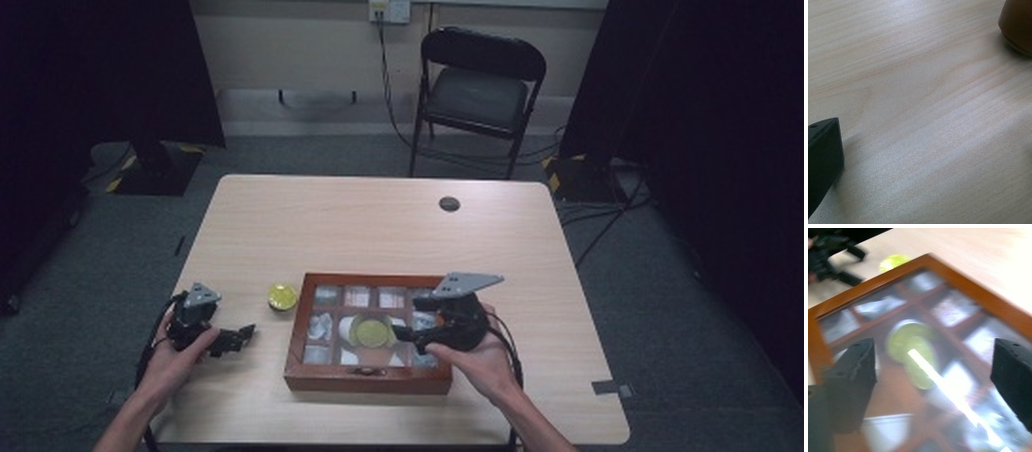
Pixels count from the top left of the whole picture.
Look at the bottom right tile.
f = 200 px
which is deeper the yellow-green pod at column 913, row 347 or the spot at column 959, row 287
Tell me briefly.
That's the spot at column 959, row 287.

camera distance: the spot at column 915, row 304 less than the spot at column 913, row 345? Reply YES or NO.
NO

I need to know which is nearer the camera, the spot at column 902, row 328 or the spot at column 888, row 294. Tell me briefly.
The spot at column 902, row 328, it seems.

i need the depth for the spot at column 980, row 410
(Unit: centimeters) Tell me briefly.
Around 16.0 centimetres.

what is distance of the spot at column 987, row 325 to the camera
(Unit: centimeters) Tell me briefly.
About 20.7 centimetres from the camera.

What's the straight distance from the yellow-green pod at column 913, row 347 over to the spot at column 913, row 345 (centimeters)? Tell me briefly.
Roughly 0.3 centimetres in a straight line.

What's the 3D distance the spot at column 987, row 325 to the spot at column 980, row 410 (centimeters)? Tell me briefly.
Looks like 8.7 centimetres.

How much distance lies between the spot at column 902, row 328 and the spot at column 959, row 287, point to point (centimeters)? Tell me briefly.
About 8.6 centimetres.

